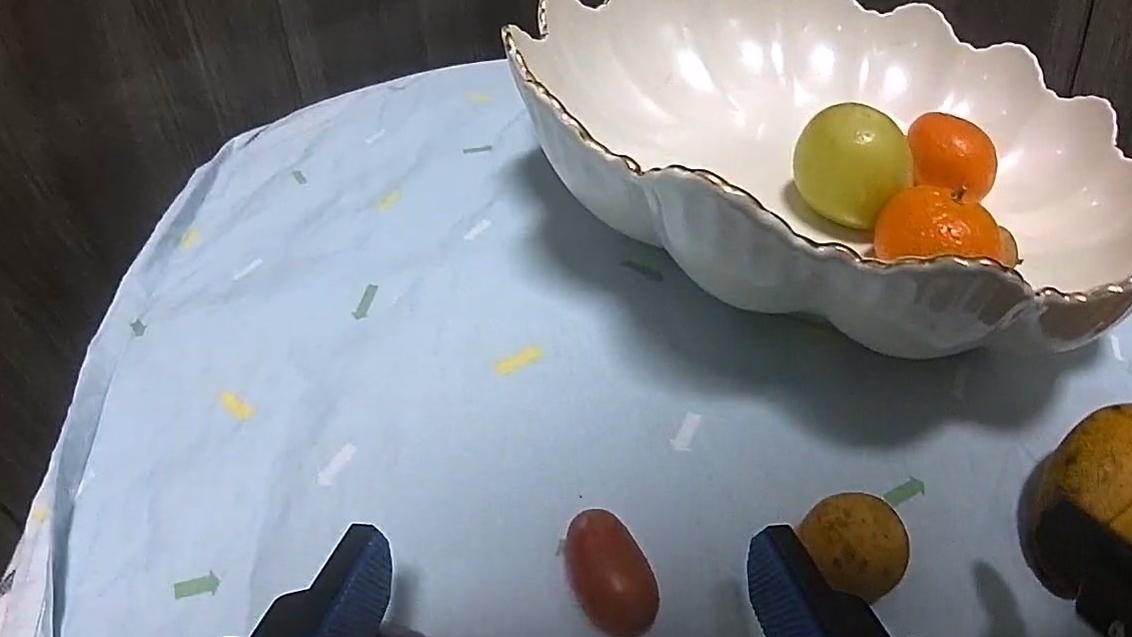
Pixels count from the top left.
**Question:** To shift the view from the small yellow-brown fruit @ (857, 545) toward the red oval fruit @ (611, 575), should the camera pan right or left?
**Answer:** left

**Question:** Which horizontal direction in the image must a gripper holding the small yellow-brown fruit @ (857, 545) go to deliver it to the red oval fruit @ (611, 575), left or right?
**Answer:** left

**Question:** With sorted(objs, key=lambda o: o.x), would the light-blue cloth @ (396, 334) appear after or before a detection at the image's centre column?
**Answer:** before

